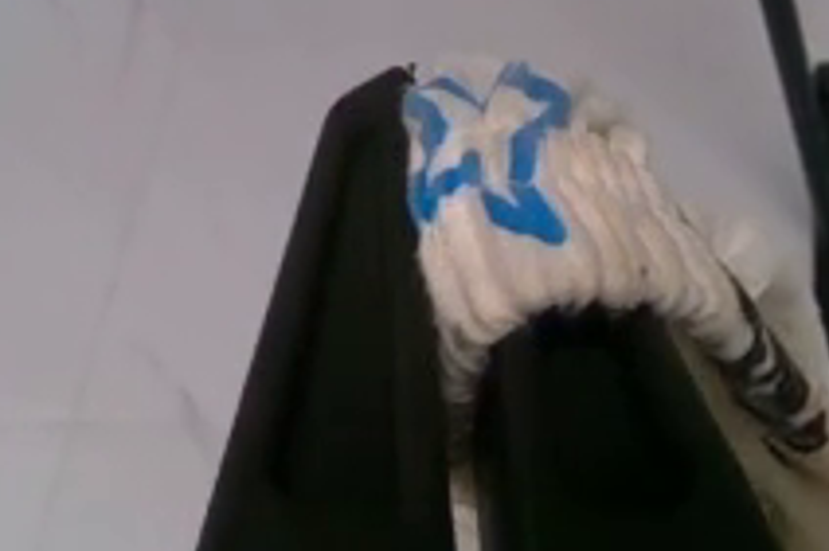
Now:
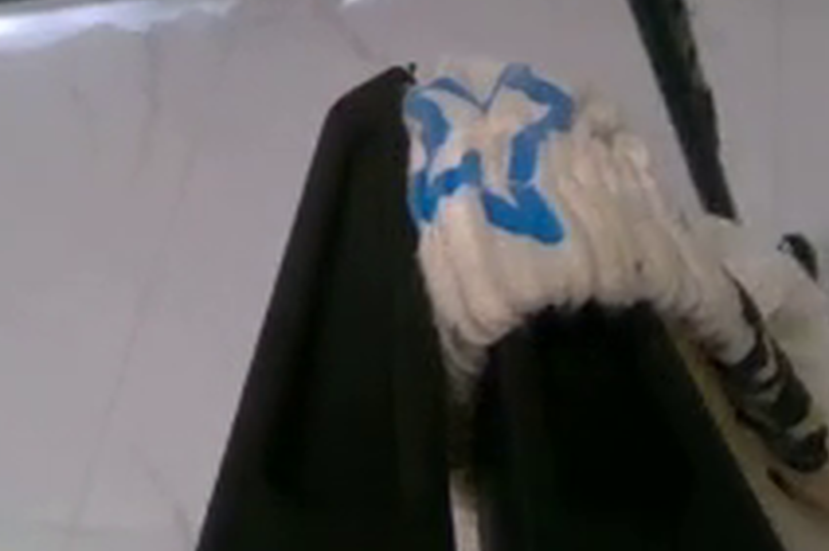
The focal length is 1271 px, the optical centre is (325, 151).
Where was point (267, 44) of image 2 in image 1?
out of view
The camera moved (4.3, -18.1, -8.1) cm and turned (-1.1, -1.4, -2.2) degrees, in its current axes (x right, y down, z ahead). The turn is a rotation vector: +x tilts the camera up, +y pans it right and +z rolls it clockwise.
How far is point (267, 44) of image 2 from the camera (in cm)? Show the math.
Match in image 1: out of view, so can't triangulate
Estimated depth: about 186.1 cm
